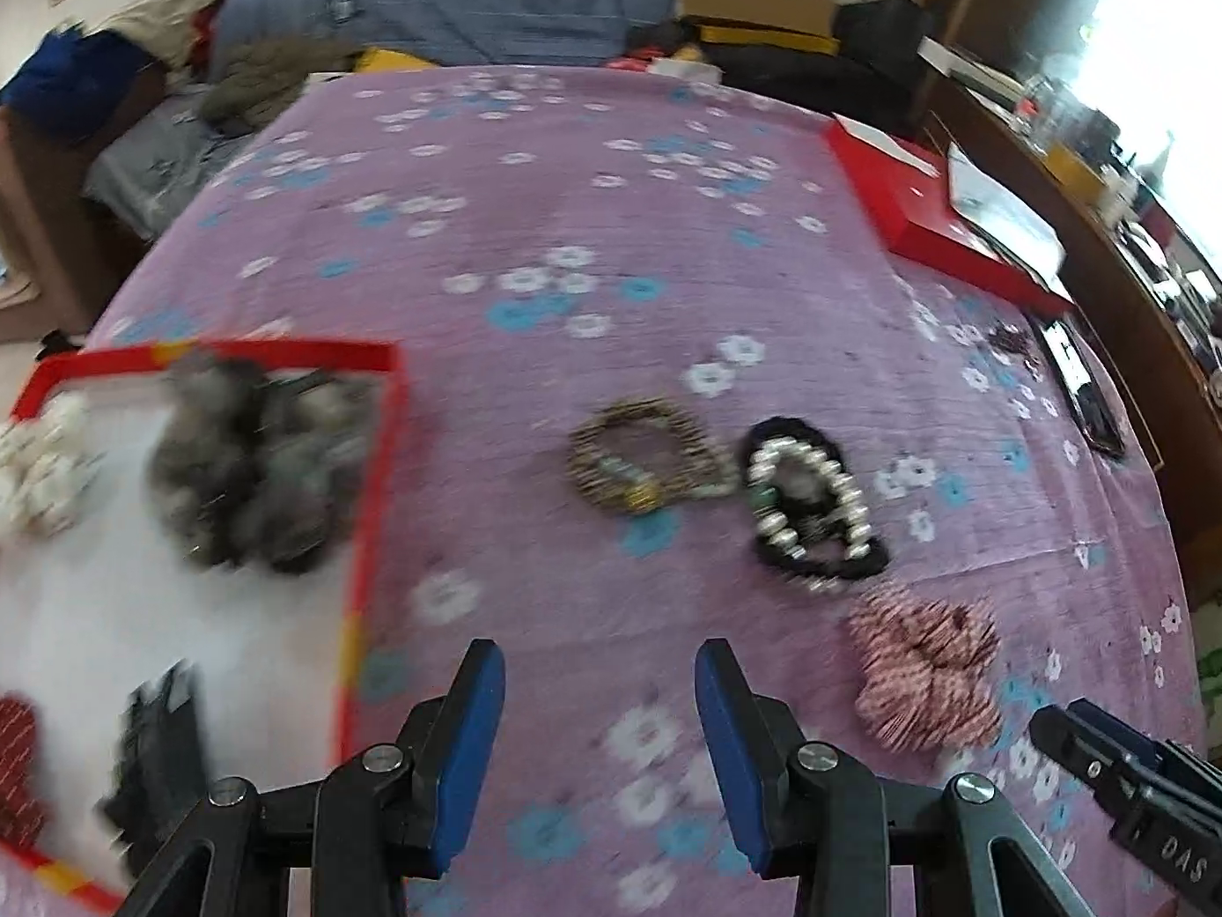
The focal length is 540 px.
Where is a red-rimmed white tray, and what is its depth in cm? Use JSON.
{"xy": [373, 490], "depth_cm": 19.9}
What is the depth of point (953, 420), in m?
0.293
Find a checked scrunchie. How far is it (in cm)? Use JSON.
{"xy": [928, 675], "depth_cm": 18.7}
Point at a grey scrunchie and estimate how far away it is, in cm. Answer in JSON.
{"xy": [254, 463], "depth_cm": 17.3}
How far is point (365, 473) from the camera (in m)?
0.194
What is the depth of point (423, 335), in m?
0.266
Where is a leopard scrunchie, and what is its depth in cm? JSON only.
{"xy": [633, 454], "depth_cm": 25.0}
